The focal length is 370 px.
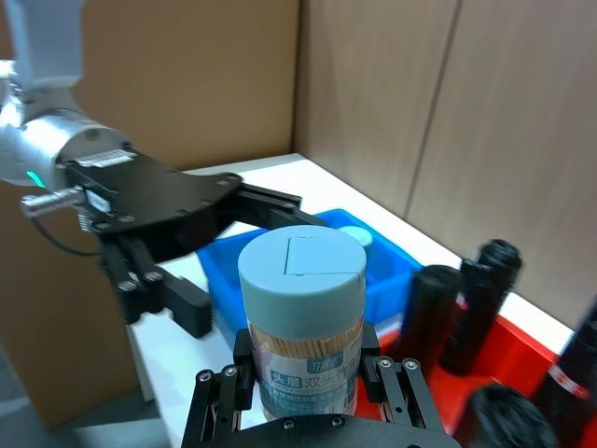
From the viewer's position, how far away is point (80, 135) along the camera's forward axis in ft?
0.719

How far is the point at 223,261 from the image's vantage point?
1.591 feet

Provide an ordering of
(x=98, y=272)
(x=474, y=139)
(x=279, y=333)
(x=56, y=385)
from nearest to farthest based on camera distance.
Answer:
1. (x=279, y=333)
2. (x=474, y=139)
3. (x=98, y=272)
4. (x=56, y=385)

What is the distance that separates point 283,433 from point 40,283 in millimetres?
816

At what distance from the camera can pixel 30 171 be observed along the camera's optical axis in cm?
23.6

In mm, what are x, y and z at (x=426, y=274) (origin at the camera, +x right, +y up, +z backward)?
(105, -41, -296)

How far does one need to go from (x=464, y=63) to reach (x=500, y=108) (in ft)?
0.288

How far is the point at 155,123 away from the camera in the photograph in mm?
742

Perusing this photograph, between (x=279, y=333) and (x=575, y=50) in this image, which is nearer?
(x=279, y=333)

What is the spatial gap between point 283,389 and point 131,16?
0.709 m

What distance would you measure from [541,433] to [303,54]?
811mm

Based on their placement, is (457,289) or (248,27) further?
(248,27)

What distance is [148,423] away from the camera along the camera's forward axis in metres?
0.966

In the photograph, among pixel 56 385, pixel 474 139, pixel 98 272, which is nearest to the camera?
pixel 474 139

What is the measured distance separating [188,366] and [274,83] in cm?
65.7

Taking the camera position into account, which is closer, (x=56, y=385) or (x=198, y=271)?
(x=198, y=271)

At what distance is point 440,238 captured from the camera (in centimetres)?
63.6

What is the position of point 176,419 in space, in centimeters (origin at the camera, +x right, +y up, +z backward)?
(-11.4, -18.6, -34.8)

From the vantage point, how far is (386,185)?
2.345 ft

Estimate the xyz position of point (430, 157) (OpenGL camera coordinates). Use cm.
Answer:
(22.4, 11.3, -61.4)

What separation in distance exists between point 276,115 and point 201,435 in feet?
2.744

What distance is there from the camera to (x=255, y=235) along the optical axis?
49.2 cm

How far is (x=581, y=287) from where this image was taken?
46.5 cm
